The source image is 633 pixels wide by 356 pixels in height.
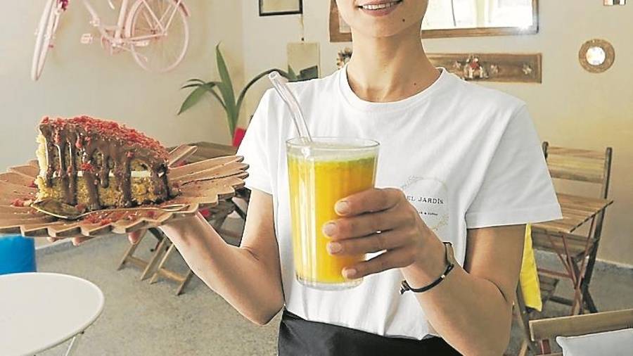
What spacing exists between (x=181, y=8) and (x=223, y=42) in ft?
1.82

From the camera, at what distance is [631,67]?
354cm

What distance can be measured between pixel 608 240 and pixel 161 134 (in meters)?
3.19

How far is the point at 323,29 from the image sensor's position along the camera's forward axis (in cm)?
496

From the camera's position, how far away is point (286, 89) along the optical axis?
1.02 m

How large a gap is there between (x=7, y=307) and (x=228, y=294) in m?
1.34

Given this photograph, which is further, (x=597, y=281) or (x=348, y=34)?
(x=348, y=34)

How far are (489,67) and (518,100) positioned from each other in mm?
3155

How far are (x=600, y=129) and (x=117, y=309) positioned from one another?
9.18 ft

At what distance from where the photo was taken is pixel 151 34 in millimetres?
4781

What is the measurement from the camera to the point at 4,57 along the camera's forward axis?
4098 millimetres

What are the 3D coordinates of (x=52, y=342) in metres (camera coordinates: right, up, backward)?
(-0.74, -0.46, -1.87)

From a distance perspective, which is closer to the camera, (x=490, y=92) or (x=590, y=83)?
(x=490, y=92)

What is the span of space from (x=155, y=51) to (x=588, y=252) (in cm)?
331

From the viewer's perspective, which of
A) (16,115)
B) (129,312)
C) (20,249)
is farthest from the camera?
(16,115)

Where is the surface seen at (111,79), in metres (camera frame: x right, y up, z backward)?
(-1.44, 0.69, -4.68)

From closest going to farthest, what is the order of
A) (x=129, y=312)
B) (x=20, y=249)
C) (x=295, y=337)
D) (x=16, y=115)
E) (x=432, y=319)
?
(x=432, y=319)
(x=295, y=337)
(x=20, y=249)
(x=129, y=312)
(x=16, y=115)

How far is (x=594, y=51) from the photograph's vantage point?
12.0ft

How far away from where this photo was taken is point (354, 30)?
41.6 inches

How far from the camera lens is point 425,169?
3.44 ft

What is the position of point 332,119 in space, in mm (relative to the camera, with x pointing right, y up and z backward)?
(27, 100, -1136)

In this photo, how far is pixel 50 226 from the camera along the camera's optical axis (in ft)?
2.89

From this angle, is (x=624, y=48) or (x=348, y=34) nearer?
(x=624, y=48)
